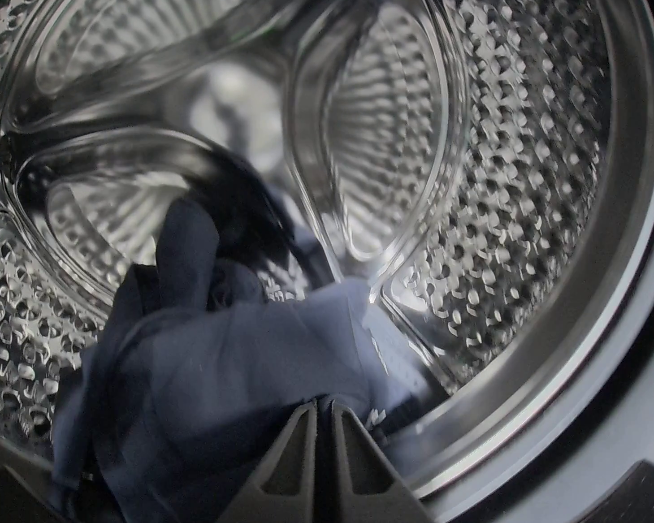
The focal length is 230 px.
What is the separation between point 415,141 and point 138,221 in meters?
0.312

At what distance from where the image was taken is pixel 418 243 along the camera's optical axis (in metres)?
0.286

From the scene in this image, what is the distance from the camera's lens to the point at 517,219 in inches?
7.00

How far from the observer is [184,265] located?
0.388 ft

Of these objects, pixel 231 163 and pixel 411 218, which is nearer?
pixel 231 163

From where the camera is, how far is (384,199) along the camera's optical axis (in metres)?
0.279

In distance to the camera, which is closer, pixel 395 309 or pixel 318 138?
pixel 318 138

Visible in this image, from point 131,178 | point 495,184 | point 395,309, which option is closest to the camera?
point 131,178

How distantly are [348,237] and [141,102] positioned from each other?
23.6 cm

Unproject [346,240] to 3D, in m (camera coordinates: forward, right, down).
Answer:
(0.261, 0.021, -0.023)

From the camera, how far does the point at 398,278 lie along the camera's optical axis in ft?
0.960

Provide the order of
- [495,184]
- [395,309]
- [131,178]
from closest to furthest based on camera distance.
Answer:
[131,178]
[495,184]
[395,309]

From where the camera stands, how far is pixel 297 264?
0.246 metres

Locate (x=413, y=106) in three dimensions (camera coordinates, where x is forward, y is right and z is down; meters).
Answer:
(0.238, 0.102, -0.183)

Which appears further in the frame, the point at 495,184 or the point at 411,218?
the point at 411,218

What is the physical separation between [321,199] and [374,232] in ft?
0.330

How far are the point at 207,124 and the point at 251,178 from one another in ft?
0.190

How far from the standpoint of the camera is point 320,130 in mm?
186

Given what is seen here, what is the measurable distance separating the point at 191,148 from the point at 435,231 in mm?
268

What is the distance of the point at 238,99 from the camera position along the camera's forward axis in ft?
0.511

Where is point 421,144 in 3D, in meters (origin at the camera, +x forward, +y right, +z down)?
(0.262, 0.115, -0.146)

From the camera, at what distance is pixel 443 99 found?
0.228 metres

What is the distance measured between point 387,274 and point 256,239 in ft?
0.557
